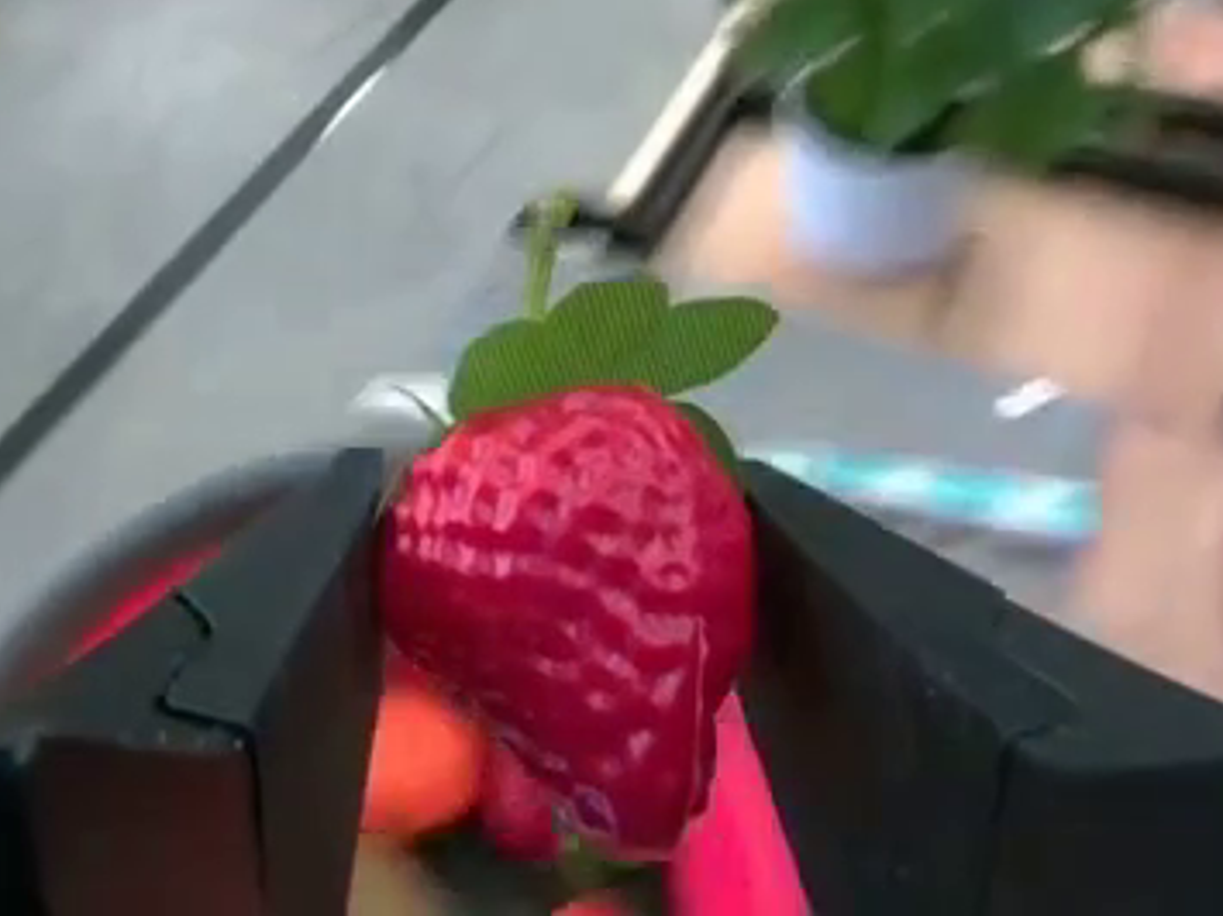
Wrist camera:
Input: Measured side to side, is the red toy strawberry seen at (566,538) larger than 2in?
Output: No.
